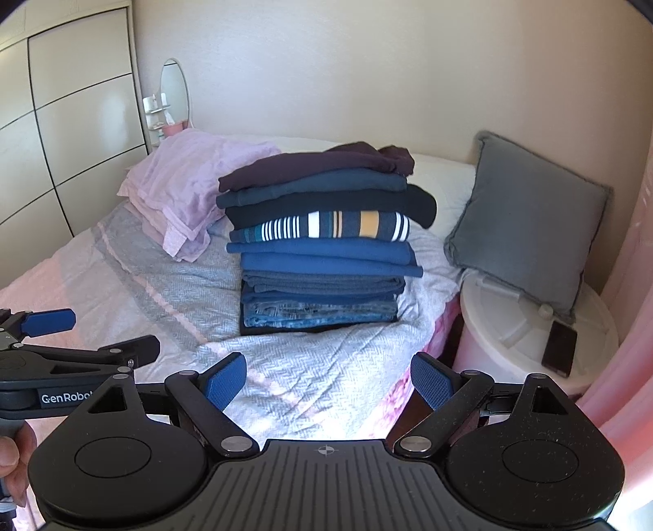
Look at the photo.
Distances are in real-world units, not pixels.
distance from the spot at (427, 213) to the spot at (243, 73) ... 120 centimeters
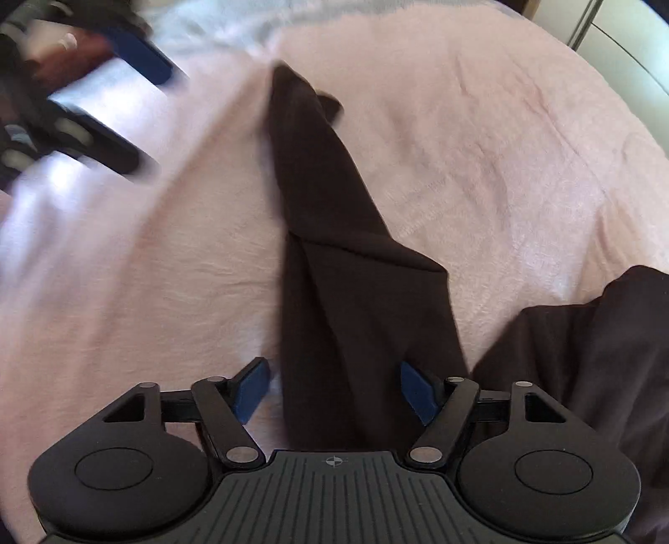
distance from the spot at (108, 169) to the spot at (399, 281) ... 22 centimeters
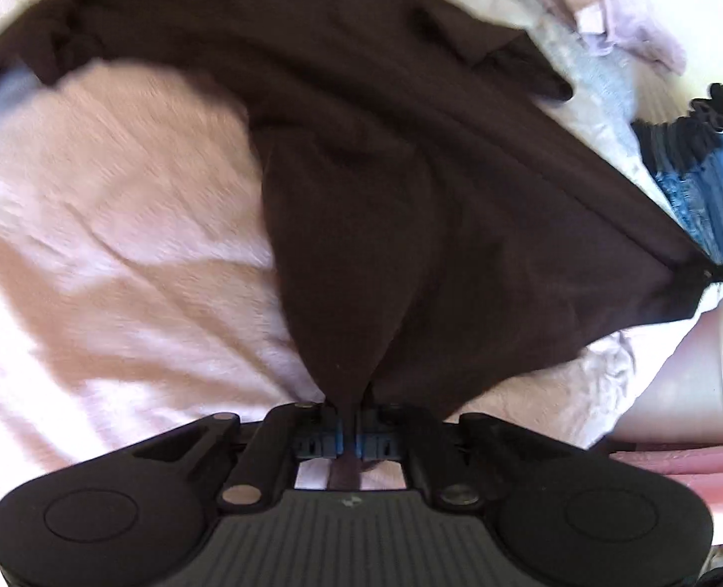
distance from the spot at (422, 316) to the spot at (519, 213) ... 14 centimeters
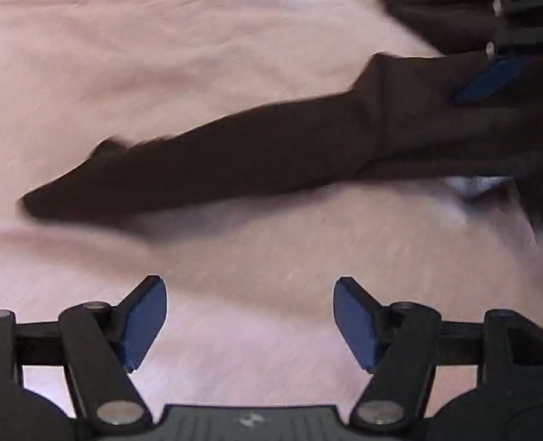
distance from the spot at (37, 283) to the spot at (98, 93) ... 16 centimeters
